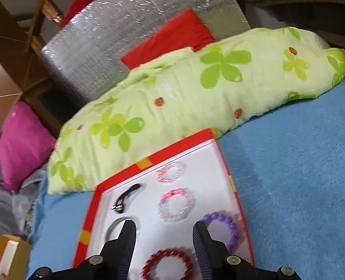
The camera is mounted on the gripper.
Between pixel (207, 186) and the lid at (86, 229), which is nearer the lens? Use a full sentence. Answer: Comparing the lid at (86, 229) with pixel (207, 186), the nearer to the camera is pixel (207, 186).
Please identify which of pixel (111, 206) and pixel (245, 233) is nearest the camera. Use a full sentence. Answer: Between pixel (111, 206) and pixel (245, 233), the one that comes first in depth is pixel (245, 233).
Tell me how far into the scene pixel (172, 54) sits, measured from the camera. Roughly is fine. Use a full sentence. Answer: The camera depth at pixel (172, 54) is 0.61 m.
